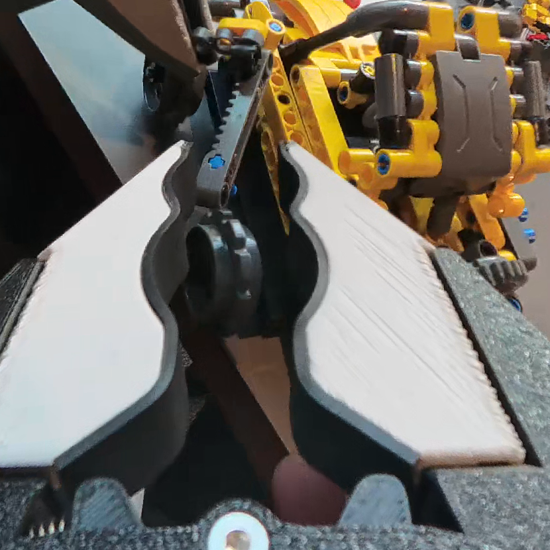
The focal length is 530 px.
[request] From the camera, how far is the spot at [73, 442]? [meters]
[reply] 0.066 m
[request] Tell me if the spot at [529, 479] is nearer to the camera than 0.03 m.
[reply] nope
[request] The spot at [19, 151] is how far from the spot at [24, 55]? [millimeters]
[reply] 96 mm
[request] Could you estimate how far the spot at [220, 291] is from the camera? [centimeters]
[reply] 15.1 cm
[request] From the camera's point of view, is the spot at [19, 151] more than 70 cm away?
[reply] nope
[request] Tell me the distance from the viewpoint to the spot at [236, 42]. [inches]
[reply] 5.7 in
